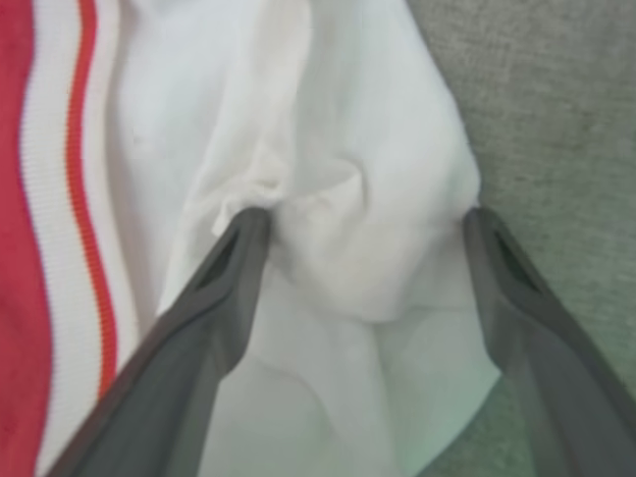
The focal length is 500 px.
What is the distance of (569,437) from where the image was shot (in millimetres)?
64

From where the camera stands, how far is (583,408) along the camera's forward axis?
6.6 cm

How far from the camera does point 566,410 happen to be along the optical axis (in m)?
0.067

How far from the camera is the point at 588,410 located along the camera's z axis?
65 millimetres
